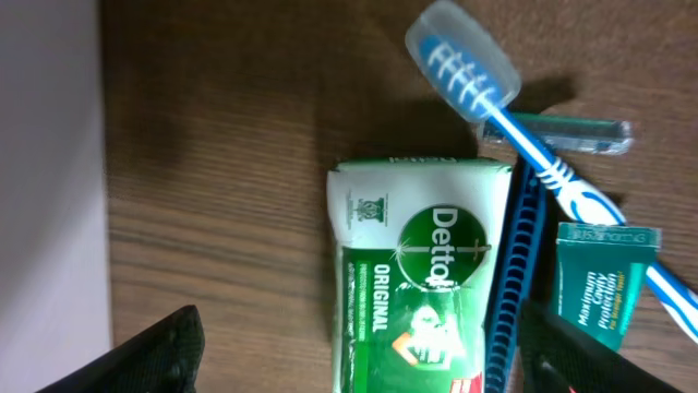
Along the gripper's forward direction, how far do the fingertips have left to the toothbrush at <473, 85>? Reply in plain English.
The toothbrush at <473, 85>: 3.7 centimeters.
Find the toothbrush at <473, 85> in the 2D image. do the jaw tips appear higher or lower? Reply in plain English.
The jaw tips are lower in the 2D image.
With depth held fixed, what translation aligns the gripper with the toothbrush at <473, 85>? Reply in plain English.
3.8 centimeters right and 5.7 centimeters up.
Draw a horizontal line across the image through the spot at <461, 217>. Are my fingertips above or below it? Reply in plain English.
The fingertips appear below the spot at <461, 217> in the image.
